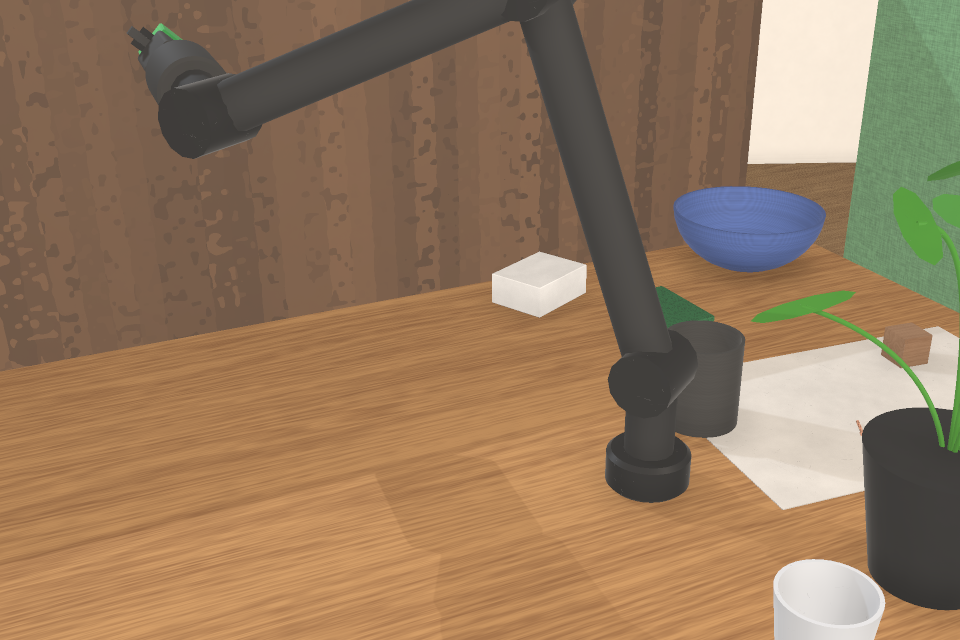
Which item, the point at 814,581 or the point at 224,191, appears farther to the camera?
the point at 224,191

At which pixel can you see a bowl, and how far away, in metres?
(748,218), 1.516 metres

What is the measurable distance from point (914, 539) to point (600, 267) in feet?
1.030

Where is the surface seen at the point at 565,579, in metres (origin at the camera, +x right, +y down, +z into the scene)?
(0.067, 0.203, 0.853)

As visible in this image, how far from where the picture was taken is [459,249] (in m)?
1.486

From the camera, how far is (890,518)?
0.800 m

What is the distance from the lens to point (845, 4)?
12.714 feet

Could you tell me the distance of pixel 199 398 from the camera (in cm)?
112.7

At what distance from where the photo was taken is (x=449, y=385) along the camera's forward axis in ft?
3.762

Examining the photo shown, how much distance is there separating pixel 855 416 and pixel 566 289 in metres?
0.388

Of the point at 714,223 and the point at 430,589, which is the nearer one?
the point at 430,589

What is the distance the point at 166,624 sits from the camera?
810 millimetres

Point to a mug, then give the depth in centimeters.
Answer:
[712, 380], 101.7 centimeters

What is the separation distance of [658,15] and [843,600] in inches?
37.84

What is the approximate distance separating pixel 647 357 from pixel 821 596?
0.244 meters

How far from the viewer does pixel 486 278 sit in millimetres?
1522

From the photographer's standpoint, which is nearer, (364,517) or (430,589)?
(430,589)

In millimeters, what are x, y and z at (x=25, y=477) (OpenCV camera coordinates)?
(-414, 143, 995)

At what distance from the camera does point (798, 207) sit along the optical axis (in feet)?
4.847
